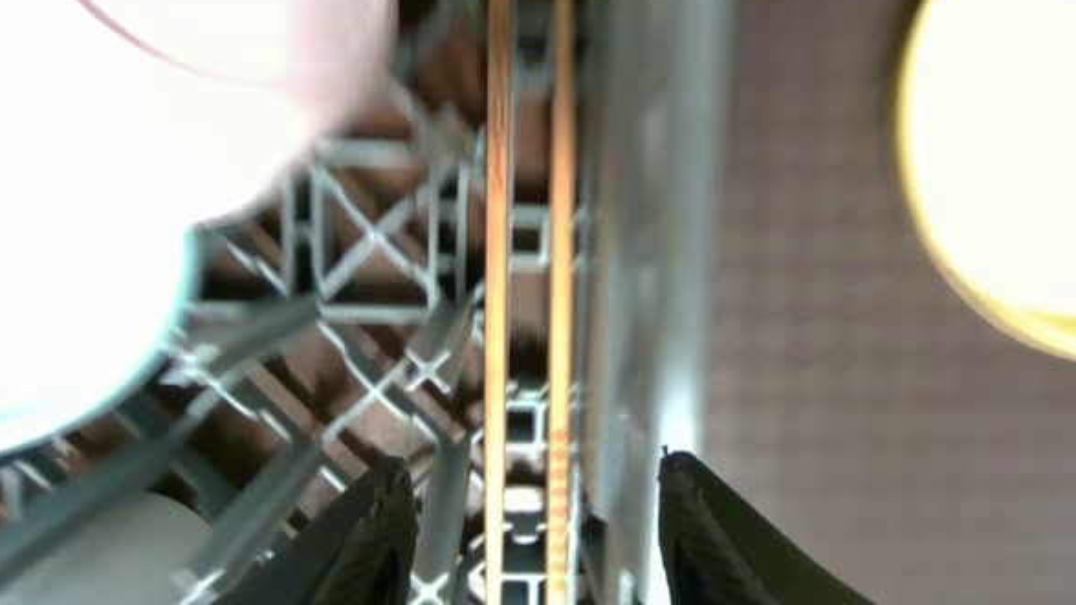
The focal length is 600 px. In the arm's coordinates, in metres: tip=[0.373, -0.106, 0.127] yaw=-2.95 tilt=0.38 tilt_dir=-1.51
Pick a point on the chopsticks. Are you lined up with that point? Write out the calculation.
Chopsticks: at (561, 224)
Going straight down, the gripper lands at: (504, 345)
Error right in the picture ≈ 0.020 m
Error up in the picture ≈ 0.043 m
Picture right, in the arm's axes = (cos(yaw), sin(yaw)) = (cos(-2.95), sin(-2.95)) = (-0.982, -0.190)
Picture up, in the arm's axes = (-sin(yaw), cos(yaw)) = (0.190, -0.982)
Move = error right × picture right + error up × picture up = 0.020 × (-0.982, -0.190) + 0.043 × (0.190, -0.982) = (-0.011, -0.046) m
New position = tip + move = (0.373, -0.106) + (-0.011, -0.046) = (0.362, -0.152) m
Length of the move = √((-0.011)² + (-0.046)²) = 0.047 m
Lined up (within 0.02 m)? 0.047 ≥ 0.02, so no
